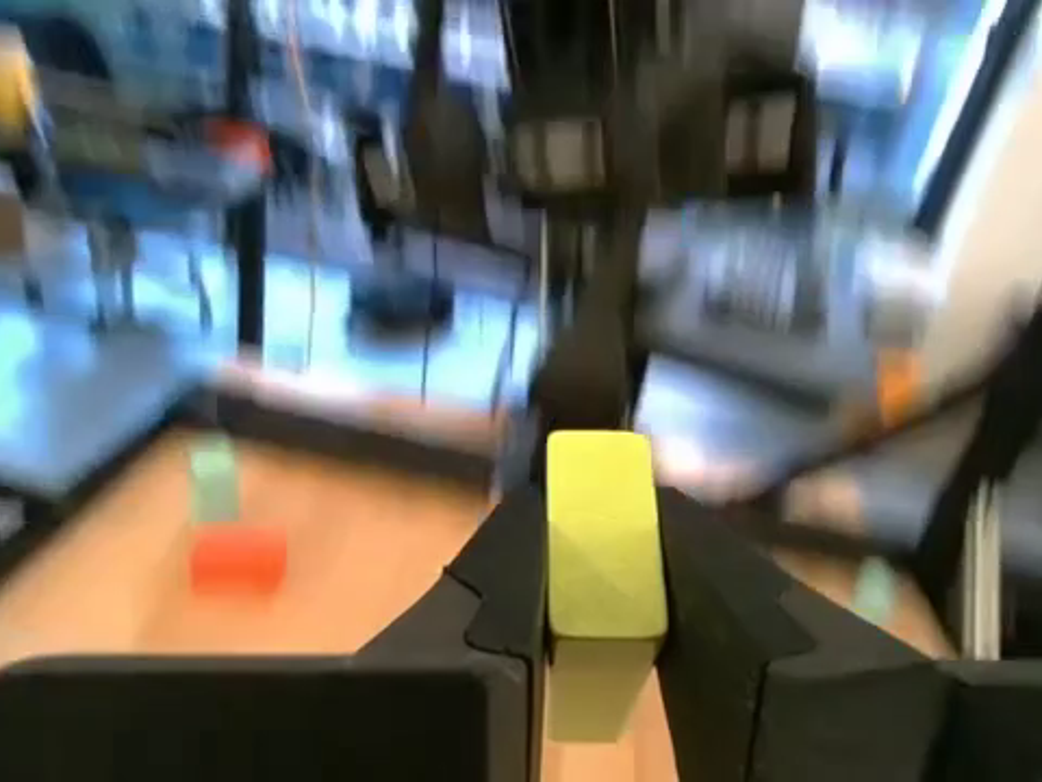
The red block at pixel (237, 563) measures 6.4 centimeters across.
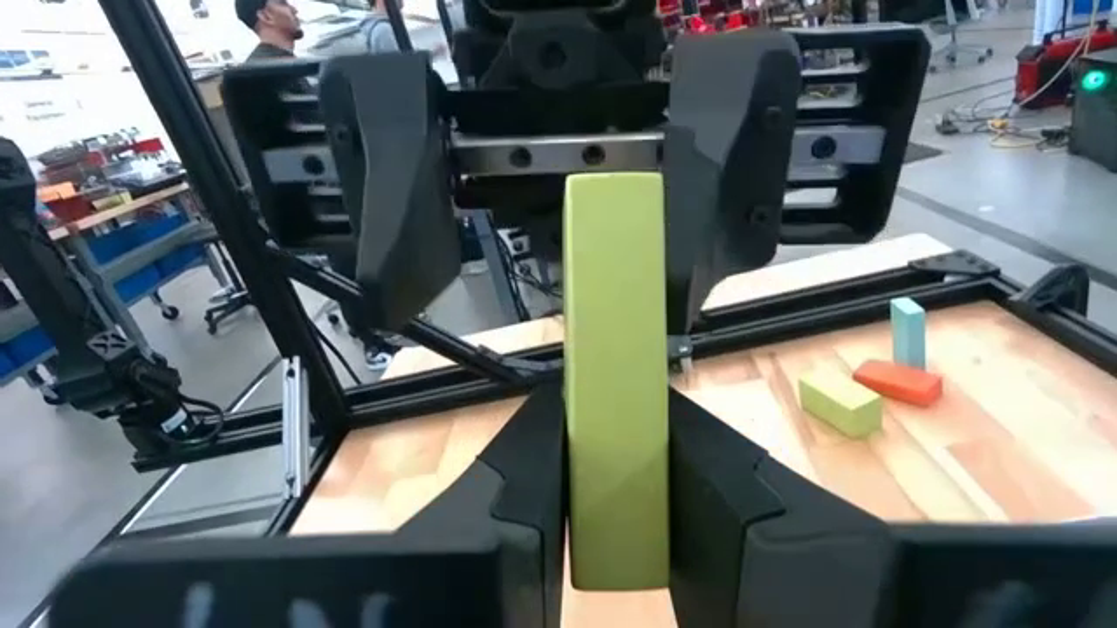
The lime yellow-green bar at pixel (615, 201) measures 1.5 centimeters across.
